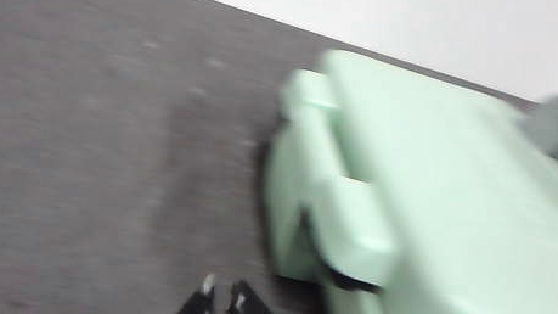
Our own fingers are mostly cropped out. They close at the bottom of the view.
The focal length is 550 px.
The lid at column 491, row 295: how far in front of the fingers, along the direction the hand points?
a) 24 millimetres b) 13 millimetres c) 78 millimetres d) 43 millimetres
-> c
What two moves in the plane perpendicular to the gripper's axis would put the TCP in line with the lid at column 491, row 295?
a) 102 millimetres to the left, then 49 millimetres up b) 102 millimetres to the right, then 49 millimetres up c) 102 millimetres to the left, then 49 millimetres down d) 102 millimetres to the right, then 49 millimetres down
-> d
